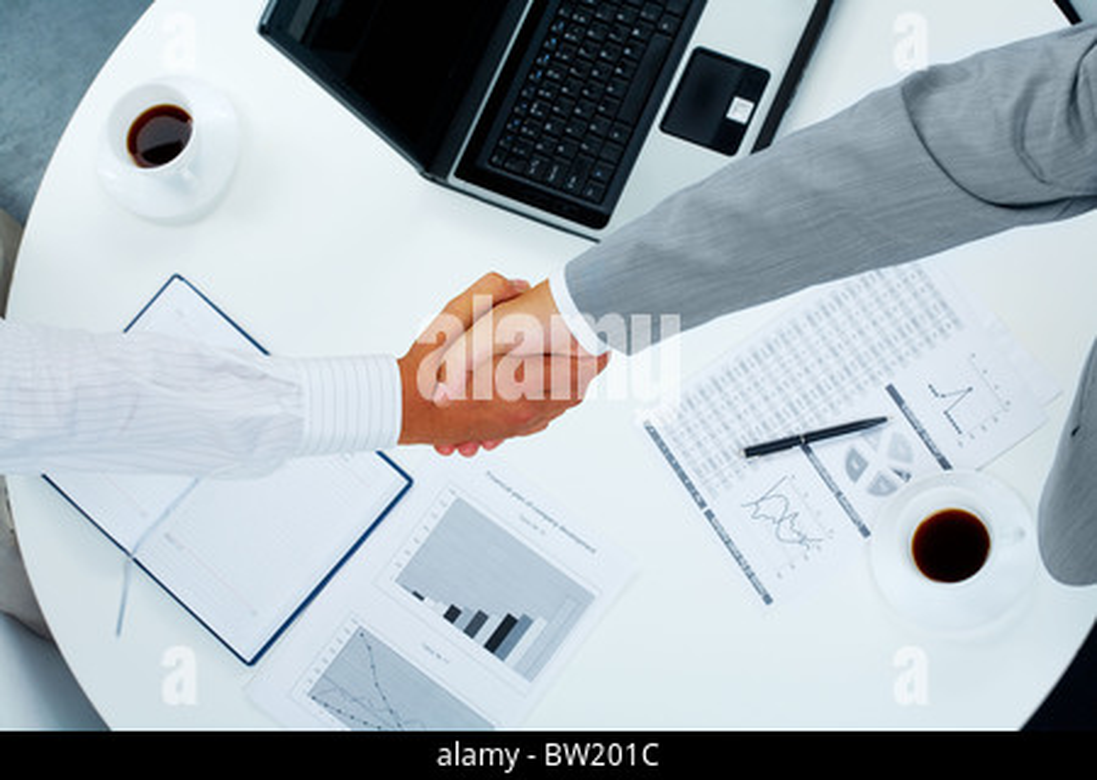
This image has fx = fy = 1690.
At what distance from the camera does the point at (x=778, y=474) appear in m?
1.46
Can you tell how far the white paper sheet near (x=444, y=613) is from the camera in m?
1.49
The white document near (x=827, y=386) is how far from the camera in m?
1.46
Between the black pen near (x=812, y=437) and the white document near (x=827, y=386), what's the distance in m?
0.05
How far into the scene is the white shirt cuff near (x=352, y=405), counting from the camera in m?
1.42
